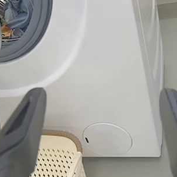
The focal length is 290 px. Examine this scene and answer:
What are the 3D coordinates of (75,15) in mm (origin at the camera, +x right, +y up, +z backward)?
(-22, 117, -452)

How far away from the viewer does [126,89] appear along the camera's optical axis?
1.648 ft

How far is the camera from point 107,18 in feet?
1.391

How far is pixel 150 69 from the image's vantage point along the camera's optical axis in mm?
520

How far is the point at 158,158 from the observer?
2.056 ft

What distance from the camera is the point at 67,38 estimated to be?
0.484 m

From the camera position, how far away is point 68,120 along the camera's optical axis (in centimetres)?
58.9

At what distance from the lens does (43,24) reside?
1.559ft

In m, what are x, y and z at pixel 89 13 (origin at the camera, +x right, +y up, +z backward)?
(0.001, 0.114, -0.427)

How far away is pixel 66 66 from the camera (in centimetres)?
50.6

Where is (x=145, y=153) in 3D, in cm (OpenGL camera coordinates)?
(11.5, -12.9, -59.7)

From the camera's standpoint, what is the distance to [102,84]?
1.670 feet

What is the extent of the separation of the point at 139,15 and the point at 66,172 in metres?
0.363
